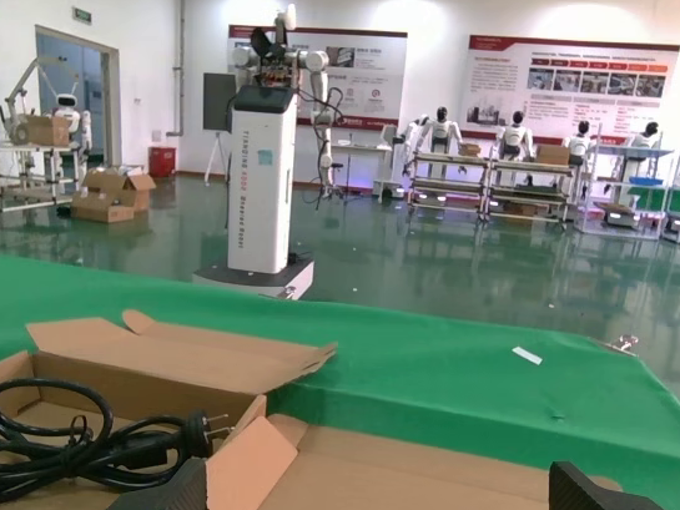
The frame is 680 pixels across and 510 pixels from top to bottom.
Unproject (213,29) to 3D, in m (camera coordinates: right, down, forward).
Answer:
(-1.686, -3.020, 6.595)

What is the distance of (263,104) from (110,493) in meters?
2.27

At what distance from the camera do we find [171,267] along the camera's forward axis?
349.9 cm

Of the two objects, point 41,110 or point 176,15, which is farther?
point 176,15

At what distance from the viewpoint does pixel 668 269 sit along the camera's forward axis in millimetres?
4307

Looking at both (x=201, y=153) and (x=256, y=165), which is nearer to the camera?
(x=256, y=165)

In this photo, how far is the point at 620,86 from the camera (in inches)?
232.98

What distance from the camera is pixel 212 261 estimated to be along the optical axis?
3.70 m

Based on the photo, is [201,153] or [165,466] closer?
[165,466]

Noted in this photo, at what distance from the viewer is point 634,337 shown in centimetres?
284.0

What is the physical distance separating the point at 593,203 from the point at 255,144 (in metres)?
4.78

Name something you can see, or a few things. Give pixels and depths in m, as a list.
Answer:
- lid [438, 493]: 0.394 m

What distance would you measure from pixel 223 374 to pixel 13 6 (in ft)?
19.37

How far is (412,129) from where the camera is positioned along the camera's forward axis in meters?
6.00

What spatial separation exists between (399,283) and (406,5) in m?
4.26

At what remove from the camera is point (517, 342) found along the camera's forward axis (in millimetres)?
702

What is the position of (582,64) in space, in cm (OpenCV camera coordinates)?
(292.2, -230.5, 591.9)

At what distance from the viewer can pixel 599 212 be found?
19.460ft
